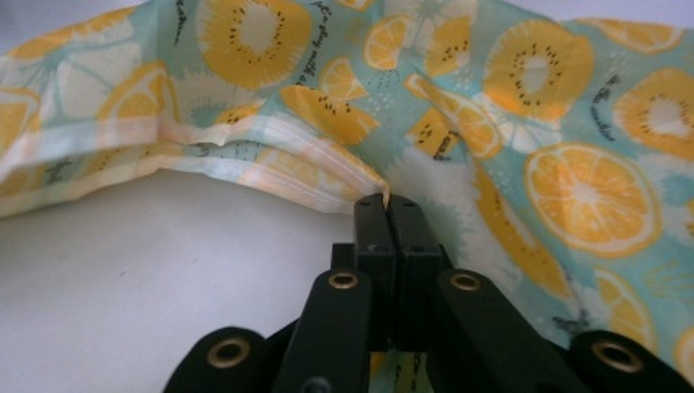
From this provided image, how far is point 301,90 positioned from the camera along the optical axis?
0.425 feet

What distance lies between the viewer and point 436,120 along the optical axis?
136mm

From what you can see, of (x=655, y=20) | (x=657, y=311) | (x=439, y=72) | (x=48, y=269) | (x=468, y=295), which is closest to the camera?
(x=468, y=295)

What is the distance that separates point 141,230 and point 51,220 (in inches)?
1.32

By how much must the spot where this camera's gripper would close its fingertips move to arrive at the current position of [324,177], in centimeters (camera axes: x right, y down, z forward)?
(-1.6, -1.2, 0.0)

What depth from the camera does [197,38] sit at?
0.387ft

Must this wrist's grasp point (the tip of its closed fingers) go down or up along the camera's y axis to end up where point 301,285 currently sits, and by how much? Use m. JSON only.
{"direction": "down", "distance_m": 0.025}

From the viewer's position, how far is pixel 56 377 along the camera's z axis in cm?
10.8

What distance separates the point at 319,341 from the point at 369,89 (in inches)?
4.80

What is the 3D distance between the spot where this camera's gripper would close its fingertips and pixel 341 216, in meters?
0.011

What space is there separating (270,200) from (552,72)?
0.131 meters

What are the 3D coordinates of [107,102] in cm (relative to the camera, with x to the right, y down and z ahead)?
(-6.7, -2.6, 9.9)

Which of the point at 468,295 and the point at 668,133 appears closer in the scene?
the point at 468,295

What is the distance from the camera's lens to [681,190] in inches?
4.82

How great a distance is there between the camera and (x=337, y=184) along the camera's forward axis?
0.367ft

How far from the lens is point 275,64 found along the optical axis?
0.146 m

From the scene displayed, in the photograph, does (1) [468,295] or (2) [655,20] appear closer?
(1) [468,295]

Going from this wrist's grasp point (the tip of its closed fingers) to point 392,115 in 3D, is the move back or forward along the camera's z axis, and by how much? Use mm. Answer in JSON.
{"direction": "forward", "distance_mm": 28}

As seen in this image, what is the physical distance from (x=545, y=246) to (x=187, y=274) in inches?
4.71

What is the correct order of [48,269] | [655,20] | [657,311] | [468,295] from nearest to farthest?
[468,295] → [657,311] → [48,269] → [655,20]

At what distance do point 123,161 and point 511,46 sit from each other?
15.7 cm

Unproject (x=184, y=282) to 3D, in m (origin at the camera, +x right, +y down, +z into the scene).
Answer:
(-0.056, 0.030, 0.123)

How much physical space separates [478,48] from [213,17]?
111 mm

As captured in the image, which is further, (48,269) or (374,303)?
(48,269)

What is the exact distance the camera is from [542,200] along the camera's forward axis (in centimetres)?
12.7

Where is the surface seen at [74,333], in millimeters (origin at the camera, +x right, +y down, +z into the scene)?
(-87, 44, 113)

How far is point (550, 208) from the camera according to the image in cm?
12.4
